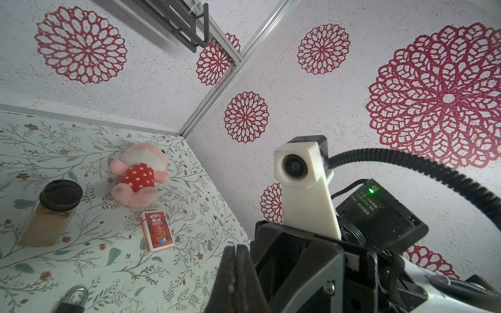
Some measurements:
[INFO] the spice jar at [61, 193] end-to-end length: 11 centimetres
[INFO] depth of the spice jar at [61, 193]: 25 centimetres
